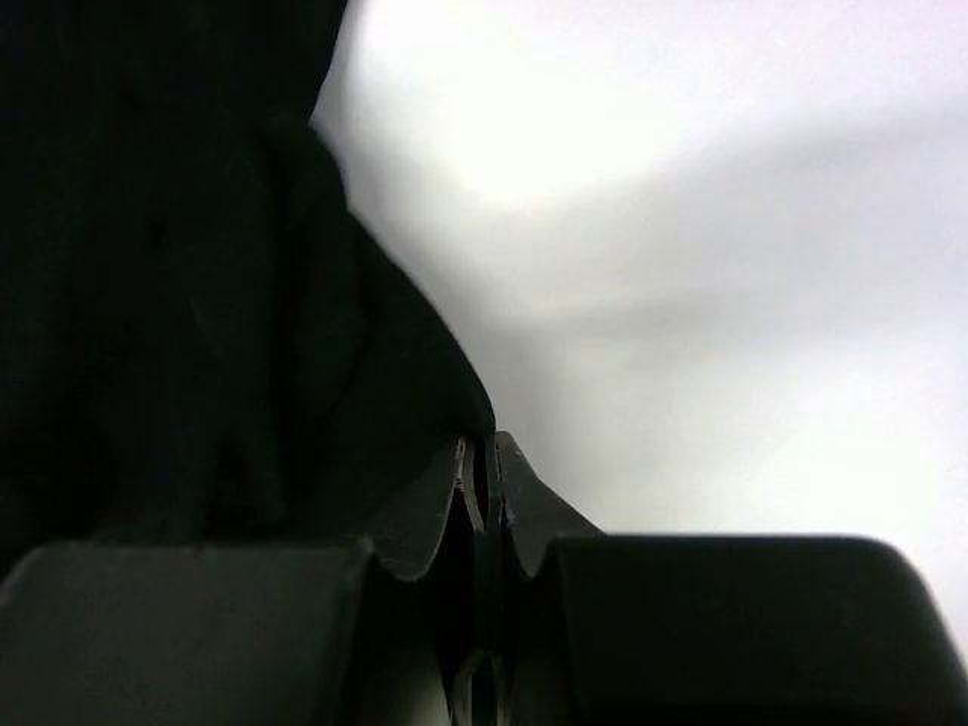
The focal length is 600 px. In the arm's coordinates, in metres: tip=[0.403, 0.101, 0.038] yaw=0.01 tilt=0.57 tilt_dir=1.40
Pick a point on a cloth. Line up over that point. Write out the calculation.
Cloth: at (227, 369)
Where the gripper would land: (469, 403)
Offset right in the picture: about -0.069 m
Offset up in the picture: about 0.013 m
Picture right, in the arm's axes = (cos(yaw), sin(yaw)) = (cos(0.01), sin(0.01)) = (1.000, 0.010)
Picture up, in the arm's axes = (-sin(yaw), cos(yaw)) = (-0.010, 1.000)
Move = offset right * picture right + offset up * picture up = -0.069 * (1.000, 0.010) + 0.013 * (-0.010, 1.000) = (-0.069, 0.012) m
Goal = tip + move = (0.403, 0.101) + (-0.069, 0.012) = (0.334, 0.113) m
Length of the move = sqrt((-0.069)^2 + 0.012^2) = 0.070 m
Lined up before the move (within 0.02 m)? 0.070 >= 0.02, so no
